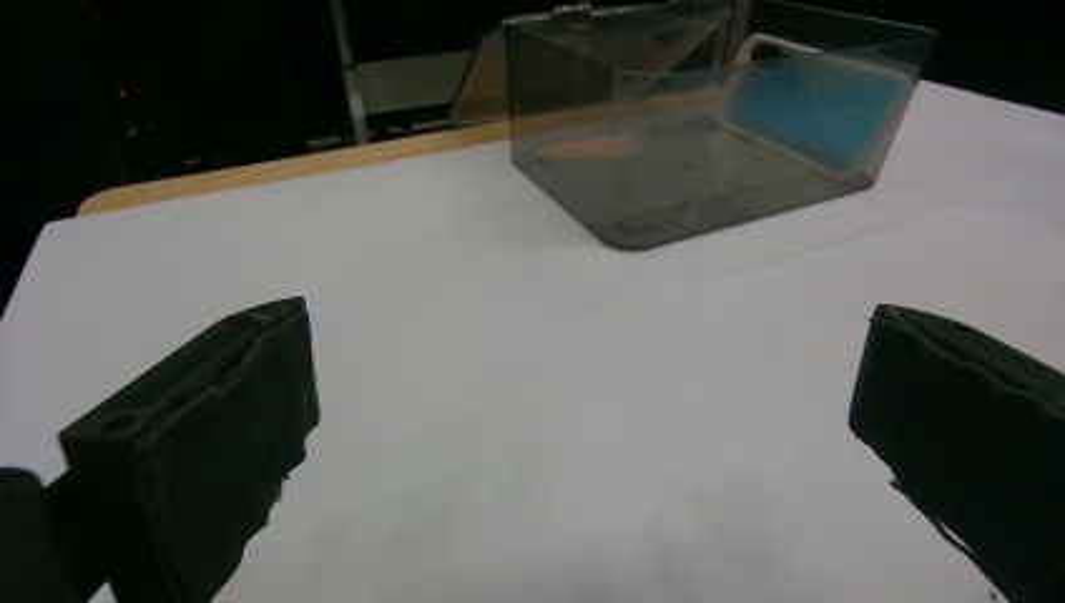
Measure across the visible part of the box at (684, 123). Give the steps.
Actual span ≈ 25.4 cm
Endpoints: (512, 131), (904, 113)
Span in the image = √((904 − 512)² + (131 − 113)²) = 392 px
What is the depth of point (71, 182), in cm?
108.3
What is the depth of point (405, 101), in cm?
165.6
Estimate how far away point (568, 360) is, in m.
0.239
